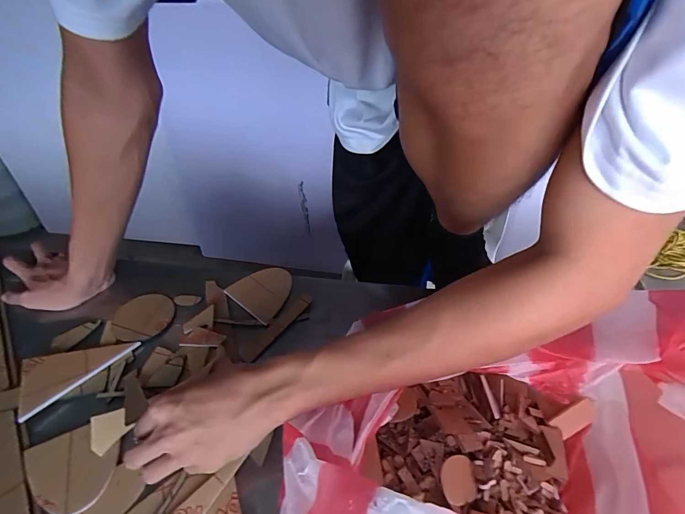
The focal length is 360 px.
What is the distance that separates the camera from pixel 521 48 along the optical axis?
0.400ft

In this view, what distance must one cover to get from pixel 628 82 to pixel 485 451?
10.76 inches

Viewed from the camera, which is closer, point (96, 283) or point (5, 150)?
point (96, 283)

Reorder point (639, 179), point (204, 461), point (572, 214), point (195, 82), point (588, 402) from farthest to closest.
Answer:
1. point (195, 82)
2. point (588, 402)
3. point (204, 461)
4. point (572, 214)
5. point (639, 179)

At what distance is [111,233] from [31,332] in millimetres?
177

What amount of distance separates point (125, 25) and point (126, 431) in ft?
1.17

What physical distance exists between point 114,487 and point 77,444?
60mm

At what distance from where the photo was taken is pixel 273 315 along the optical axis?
0.44 metres

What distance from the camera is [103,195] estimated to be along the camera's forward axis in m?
0.37

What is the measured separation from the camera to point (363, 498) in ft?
0.63

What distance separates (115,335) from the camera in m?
0.43

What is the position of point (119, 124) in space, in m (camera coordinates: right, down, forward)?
(-0.209, -0.125, 0.338)

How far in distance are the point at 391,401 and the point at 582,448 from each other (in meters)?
0.17

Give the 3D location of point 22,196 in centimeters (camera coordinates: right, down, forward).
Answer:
(-134.8, -25.5, 151.6)

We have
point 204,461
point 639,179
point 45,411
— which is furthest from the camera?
point 45,411

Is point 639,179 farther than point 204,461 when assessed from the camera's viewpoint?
No

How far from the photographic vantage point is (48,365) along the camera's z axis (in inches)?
15.68

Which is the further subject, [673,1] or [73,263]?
[73,263]

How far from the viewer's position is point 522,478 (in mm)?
289

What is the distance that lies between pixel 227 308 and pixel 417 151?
0.31 m

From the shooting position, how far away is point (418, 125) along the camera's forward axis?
219mm

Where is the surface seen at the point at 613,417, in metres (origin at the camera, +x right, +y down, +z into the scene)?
(0.244, 0.144, 0.323)

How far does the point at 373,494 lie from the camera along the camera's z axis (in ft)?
0.62
